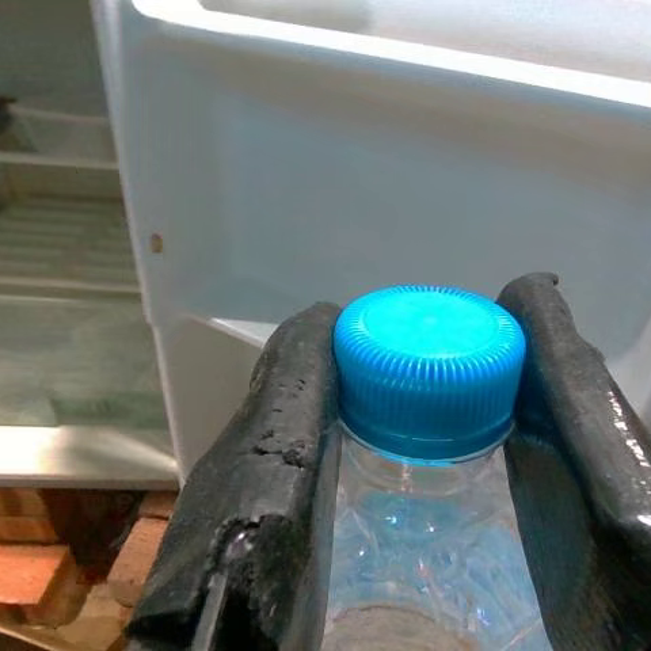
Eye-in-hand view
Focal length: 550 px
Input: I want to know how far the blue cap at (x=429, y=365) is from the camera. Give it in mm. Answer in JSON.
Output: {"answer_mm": 74}
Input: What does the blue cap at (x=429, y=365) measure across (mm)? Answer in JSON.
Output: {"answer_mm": 27}
